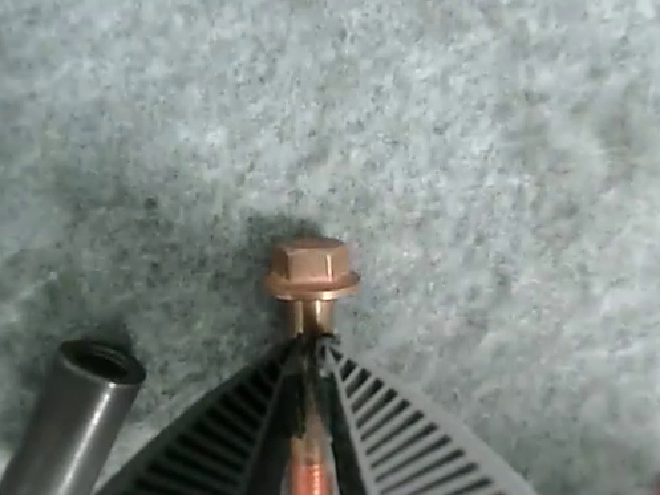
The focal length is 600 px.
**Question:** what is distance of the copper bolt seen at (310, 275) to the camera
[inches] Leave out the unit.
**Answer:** 4

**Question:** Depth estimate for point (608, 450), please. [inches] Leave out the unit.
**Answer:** 5

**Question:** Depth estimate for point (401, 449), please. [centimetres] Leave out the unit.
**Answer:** 9

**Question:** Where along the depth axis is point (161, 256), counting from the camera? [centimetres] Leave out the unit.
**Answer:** 12

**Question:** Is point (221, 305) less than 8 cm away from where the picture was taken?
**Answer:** No

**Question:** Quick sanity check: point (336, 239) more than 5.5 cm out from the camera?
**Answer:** Yes

